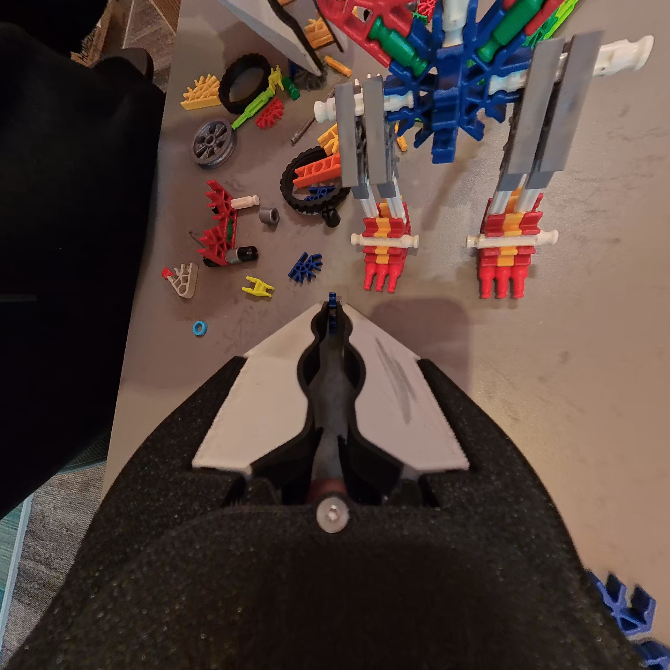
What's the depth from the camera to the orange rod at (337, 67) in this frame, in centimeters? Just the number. 18.3
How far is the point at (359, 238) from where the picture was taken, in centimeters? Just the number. 14.0
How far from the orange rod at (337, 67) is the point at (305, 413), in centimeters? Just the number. 22.3
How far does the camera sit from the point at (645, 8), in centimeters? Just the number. 13.1
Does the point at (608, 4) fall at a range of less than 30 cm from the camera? Yes.
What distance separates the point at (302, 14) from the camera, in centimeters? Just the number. 20.7
